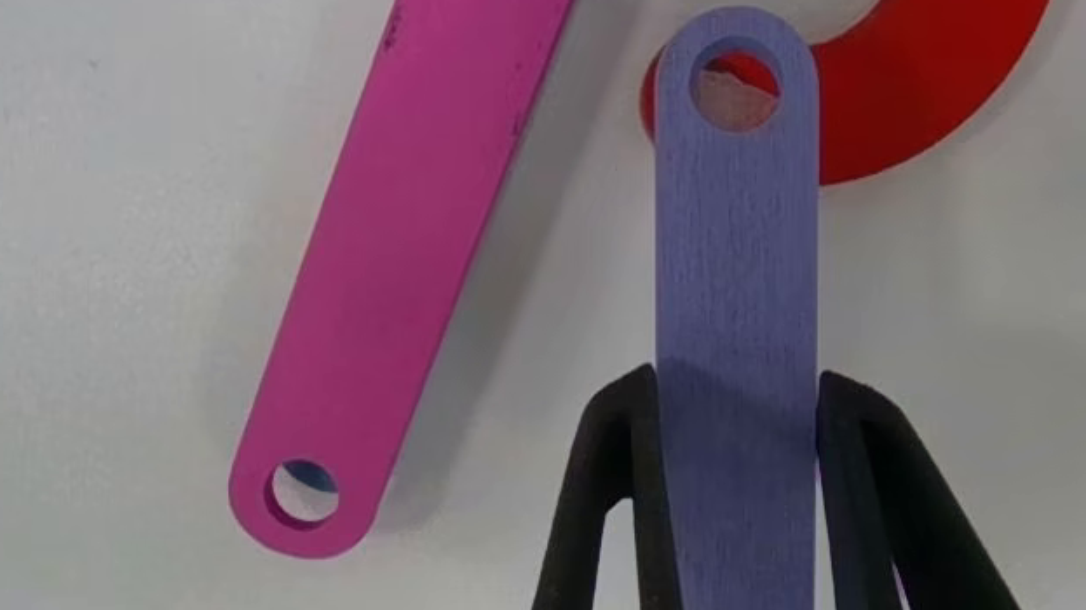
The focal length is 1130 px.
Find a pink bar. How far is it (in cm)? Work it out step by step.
Location: (382, 352)
Edge pixels: (343, 150), (492, 208)
Size in pixels = √((492 - 343)² + (208 - 150)²) = 160 px
Actual size ≈ 2.0 cm
Depth = focal length × actual size / size in pixels = 1130 × 2.0 / 160 = 14.1 cm
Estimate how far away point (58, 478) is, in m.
0.158
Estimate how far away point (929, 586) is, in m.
0.100
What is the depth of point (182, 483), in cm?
15.9
